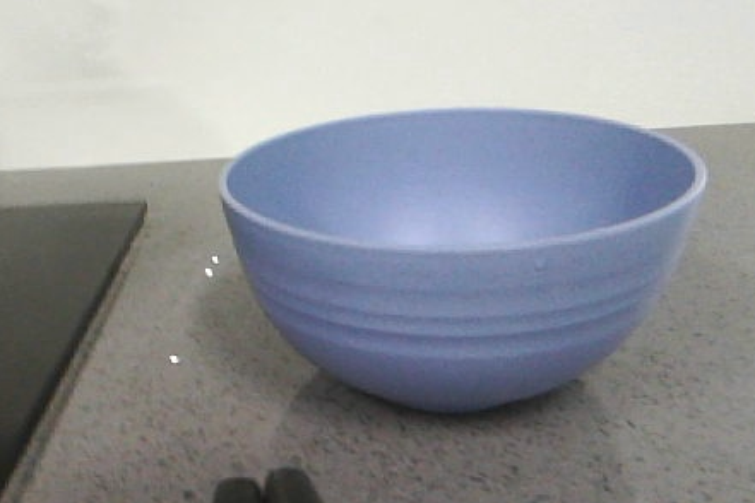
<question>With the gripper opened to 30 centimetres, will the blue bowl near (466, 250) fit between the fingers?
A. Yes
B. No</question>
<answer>A. Yes</answer>
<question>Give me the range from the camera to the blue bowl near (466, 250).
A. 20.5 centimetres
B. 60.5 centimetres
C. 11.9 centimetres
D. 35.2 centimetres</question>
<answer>A. 20.5 centimetres</answer>
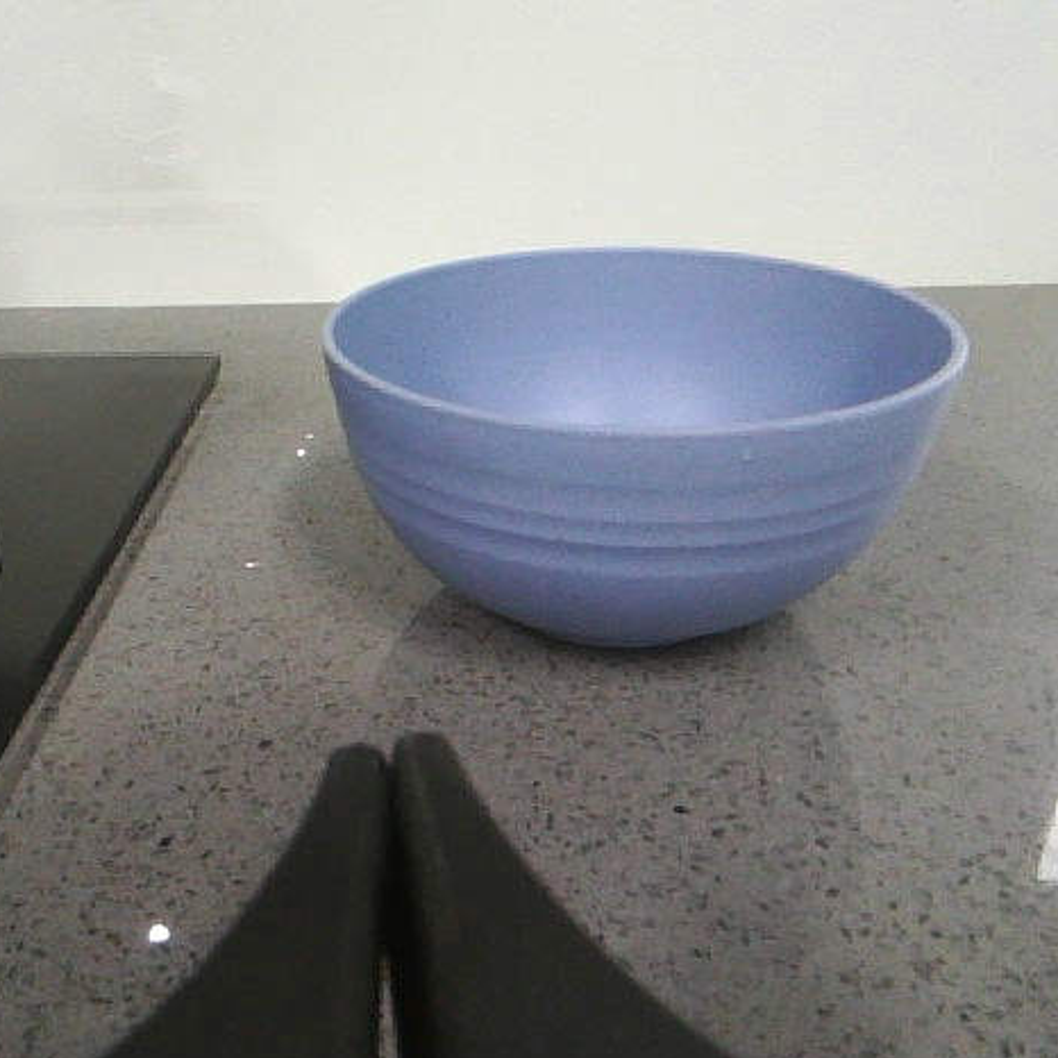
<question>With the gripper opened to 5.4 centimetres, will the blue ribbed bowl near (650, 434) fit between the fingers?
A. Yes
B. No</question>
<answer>B. No</answer>
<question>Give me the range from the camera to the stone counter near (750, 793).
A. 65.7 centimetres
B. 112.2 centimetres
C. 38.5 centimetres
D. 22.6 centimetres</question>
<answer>D. 22.6 centimetres</answer>
